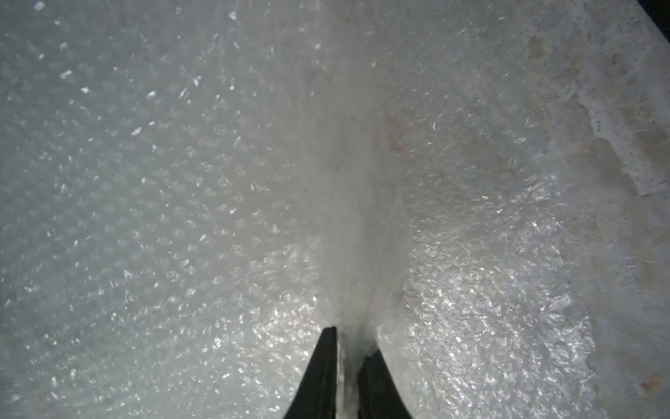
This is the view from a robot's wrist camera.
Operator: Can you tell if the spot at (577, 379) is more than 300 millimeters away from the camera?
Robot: no
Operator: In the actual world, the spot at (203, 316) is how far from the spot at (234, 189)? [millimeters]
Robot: 83 millimeters
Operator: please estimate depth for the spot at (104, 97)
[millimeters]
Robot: 138 millimeters
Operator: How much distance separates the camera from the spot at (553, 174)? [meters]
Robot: 0.130 meters
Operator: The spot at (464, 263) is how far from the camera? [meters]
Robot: 0.138 meters
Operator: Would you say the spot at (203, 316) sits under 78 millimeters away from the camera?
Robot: no
